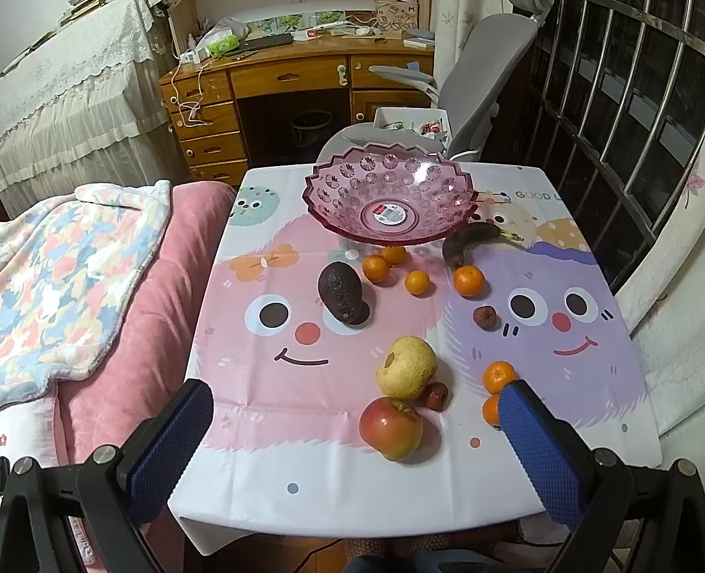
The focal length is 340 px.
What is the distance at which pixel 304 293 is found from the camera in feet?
1.616

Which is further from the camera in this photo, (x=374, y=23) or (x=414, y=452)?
(x=374, y=23)

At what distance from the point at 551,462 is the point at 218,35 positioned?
5.649 ft

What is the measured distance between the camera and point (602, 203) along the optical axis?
62.5 cm

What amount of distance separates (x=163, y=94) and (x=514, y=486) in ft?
5.637

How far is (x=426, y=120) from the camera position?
107.8 cm

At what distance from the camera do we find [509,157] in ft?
3.676

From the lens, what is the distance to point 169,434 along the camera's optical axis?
0.079 metres

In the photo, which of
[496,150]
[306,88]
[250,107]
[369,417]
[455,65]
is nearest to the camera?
[369,417]

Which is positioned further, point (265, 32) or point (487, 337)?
point (265, 32)

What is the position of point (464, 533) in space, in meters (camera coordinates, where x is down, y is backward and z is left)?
(0.716, -0.759, -0.323)

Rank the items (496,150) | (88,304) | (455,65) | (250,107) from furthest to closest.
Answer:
(250,107) > (496,150) > (455,65) > (88,304)

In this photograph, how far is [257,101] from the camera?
146.0 centimetres

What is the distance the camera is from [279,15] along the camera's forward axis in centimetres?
133.8

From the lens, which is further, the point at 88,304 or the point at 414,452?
the point at 88,304

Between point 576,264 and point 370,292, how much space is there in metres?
0.367

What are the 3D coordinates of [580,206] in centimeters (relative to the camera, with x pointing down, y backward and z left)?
(-20.6, -72.3, -59.0)

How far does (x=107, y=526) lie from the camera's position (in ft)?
0.136

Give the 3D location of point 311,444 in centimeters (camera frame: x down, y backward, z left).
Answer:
(18.2, -36.3, 4.8)

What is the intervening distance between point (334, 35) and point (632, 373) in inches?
65.24

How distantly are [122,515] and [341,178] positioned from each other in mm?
599

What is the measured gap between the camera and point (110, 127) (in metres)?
1.163

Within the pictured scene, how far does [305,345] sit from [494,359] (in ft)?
0.822
